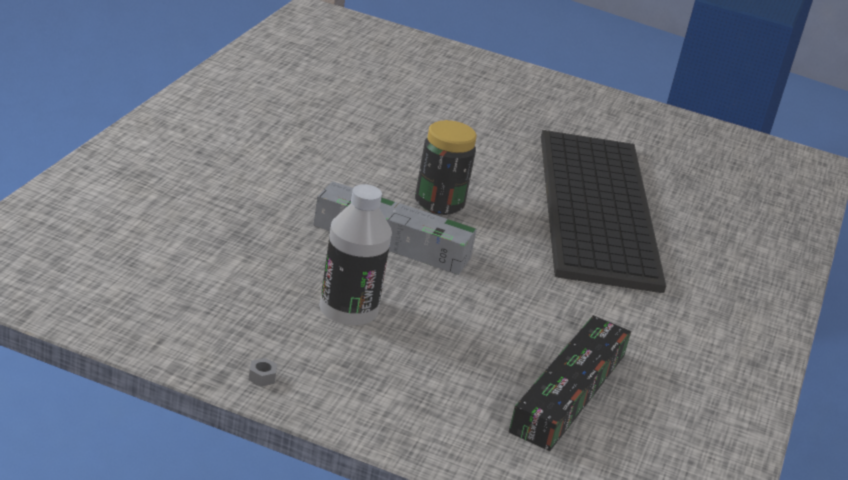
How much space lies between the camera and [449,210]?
1693 mm

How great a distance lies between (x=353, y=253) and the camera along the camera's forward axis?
1.427 metres

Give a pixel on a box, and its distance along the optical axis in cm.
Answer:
[408, 230], 158.7 cm

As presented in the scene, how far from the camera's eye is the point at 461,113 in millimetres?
1950

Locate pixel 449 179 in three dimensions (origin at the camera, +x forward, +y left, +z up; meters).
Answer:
(1.669, -0.030, 0.072)

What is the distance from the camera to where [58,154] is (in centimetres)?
336.0

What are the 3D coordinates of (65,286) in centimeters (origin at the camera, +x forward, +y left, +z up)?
(145.1, 37.3, -4.8)

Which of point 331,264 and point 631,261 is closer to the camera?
point 331,264

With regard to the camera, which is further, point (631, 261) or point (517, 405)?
point (631, 261)

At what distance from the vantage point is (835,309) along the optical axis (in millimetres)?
3315

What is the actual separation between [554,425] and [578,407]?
6.5cm

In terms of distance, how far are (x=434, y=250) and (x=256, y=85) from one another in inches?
18.59

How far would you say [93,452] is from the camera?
97.96 inches

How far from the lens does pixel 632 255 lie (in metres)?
1.656

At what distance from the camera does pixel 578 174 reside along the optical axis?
71.33 inches

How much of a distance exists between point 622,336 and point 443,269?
233 mm

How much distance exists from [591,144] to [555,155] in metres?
0.076

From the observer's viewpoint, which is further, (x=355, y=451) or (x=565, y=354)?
(x=565, y=354)
